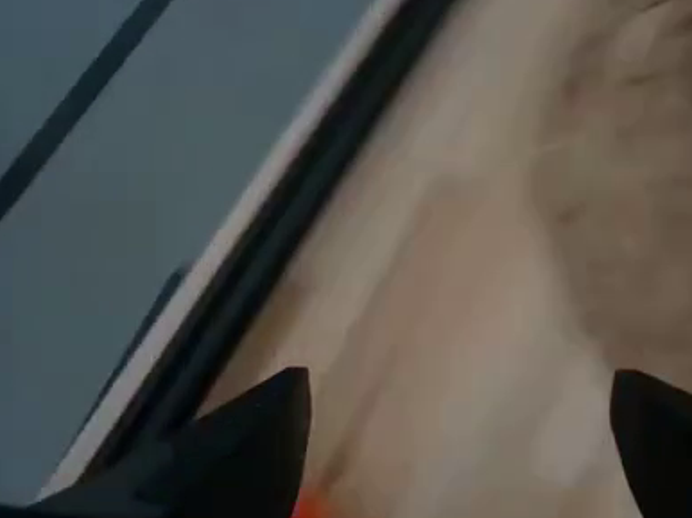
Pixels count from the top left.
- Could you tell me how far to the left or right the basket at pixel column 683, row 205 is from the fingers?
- Best guess: 0.105 m right.
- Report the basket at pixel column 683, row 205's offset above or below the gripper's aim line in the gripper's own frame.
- Looks like 0.008 m up.
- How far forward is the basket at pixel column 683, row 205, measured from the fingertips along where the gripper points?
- That'd be 0.154 m.
